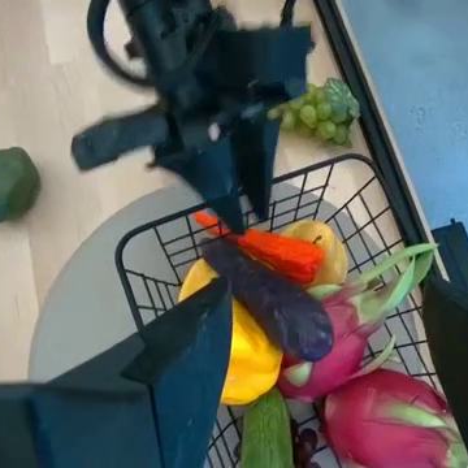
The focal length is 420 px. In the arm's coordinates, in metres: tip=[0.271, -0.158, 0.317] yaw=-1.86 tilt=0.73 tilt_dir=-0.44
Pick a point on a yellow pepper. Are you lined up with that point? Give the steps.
Yellow pepper: at (255, 363)
Spot straight below the gripper: (251, 357)
Error right in the picture ≈ 0.003 m
Error up in the picture ≈ -0.003 m
Picture right, in the arm's axes = (cos(yaw), sin(yaw)) = (cos(-1.86), sin(-1.86)) = (-0.285, -0.958)
Picture up, in the arm's axes = (-sin(yaw), cos(yaw)) = (0.958, -0.285)
Move = error right · picture right + error up · picture up = 0.003 · (-0.285, -0.958) + (-0.003) · (0.958, -0.285) = (-0.004, -0.002) m
New position = tip + move = (0.271, -0.158) + (-0.004, -0.002) = (0.267, -0.160) m
Distance to move = √((-0.004)² + (-0.002)²) = 0.004 m
Lined up (within 0.02 m)? 0.004 < 0.02, so yes
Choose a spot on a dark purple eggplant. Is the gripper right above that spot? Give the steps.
Dark purple eggplant: at (289, 313)
Spot straight below the gripper: (251, 357)
Error right in the picture ≈ 0.024 m
Error up in the picture ≈ 0.028 m
Picture right, in the arm's axes = (cos(yaw), sin(yaw)) = (cos(-1.86), sin(-1.86)) = (-0.285, -0.958)
Picture up, in the arm's axes = (-sin(yaw), cos(yaw)) = (0.958, -0.285)
Move = error right · picture right + error up · picture up = 0.024 · (-0.285, -0.958) + 0.028 · (0.958, -0.285) = (0.020, -0.031) m
New position = tip + move = (0.271, -0.158) + (0.020, -0.031) = (0.291, -0.189) m
Distance to move = √(0.020² + (-0.031)²) = 0.037 m
Lined up (within 0.02 m)? 0.037 ≥ 0.02, so no
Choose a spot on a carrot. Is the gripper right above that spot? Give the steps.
Carrot: at (293, 255)
Spot straight below the gripper: (251, 357)
Error right in the picture ≈ 0.034 m
Error up in the picture ≈ 0.084 m
Picture right, in the arm's axes = (cos(yaw), sin(yaw)) = (cos(-1.86), sin(-1.86)) = (-0.285, -0.958)
Picture up, in the arm's axes = (-sin(yaw), cos(yaw)) = (0.958, -0.285)
Move = error right · picture right + error up · picture up = 0.034 · (-0.285, -0.958) + 0.084 · (0.958, -0.285) = (0.071, -0.057) m
New position = tip + move = (0.271, -0.158) + (0.071, -0.057) = (0.342, -0.215) m
Distance to move = √(0.071² + (-0.057)²) = 0.091 m
Lined up (within 0.02 m)? 0.091 ≥ 0.02, so no
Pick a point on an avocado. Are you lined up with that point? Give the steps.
Avocado: at (7, 189)
Spot straight below the gripper: (251, 357)
Error right in the picture ≈ -0.229 m
Error up in the picture ≈ 0.155 m
Picture right, in the arm's axes = (cos(yaw), sin(yaw)) = (cos(-1.86), sin(-1.86)) = (-0.285, -0.958)
Picture up, in the arm's axes = (-sin(yaw), cos(yaw)) = (0.958, -0.285)
Move = error right · picture right + error up · picture up = -0.229 · (-0.285, -0.958) + 0.155 · (0.958, -0.285) = (0.214, 0.175) m
New position = tip + move = (0.271, -0.158) + (0.214, 0.175) = (0.485, 0.017) m
Distance to move = √(0.214² + 0.175²) = 0.276 m
Lined up (within 0.02 m)? 0.276 ≥ 0.02, so no
